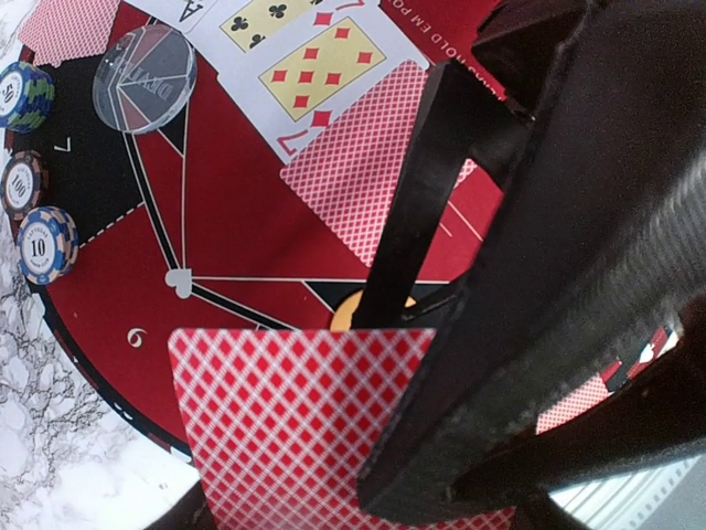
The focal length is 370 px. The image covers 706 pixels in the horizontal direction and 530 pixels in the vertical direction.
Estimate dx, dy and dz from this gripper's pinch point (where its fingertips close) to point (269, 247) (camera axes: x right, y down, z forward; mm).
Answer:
(-44, -65, 80)

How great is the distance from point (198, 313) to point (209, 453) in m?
0.13

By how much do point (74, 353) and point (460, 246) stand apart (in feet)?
0.75

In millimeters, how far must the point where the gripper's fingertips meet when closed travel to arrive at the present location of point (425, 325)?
43

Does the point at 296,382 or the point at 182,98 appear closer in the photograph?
the point at 296,382

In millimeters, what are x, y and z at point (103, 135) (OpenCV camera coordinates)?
(-139, -74, 159)

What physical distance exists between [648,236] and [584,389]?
0.22m

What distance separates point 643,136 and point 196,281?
18.4 centimetres

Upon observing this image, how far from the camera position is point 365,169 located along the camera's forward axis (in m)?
0.17

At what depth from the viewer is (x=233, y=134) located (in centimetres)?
16.5

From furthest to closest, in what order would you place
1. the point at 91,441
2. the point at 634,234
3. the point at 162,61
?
1. the point at 91,441
2. the point at 162,61
3. the point at 634,234

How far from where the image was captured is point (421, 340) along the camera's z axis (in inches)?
2.26

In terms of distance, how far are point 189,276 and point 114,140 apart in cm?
8.6

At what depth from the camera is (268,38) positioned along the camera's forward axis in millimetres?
158

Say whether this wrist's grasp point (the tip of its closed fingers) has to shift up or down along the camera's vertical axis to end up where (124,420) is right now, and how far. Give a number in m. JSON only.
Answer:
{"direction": "down", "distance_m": 0.035}

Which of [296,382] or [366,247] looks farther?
[366,247]

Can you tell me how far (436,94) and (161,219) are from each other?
150 millimetres

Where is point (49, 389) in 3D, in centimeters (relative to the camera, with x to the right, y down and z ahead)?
(-20.6, 7.7, 17.9)

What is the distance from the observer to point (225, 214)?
170 millimetres

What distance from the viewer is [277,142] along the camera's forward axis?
0.17 m

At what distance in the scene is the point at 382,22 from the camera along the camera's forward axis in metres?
0.16

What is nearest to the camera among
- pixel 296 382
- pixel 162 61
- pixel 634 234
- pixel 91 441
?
pixel 634 234

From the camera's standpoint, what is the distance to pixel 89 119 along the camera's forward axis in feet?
0.52

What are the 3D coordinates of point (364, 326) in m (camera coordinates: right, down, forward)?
(0.001, 0.014, 0.097)

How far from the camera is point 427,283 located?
0.589 ft

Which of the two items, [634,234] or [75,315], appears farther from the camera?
[75,315]

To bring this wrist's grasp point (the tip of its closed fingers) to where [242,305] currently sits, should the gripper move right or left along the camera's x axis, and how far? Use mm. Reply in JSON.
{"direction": "left", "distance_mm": 59}
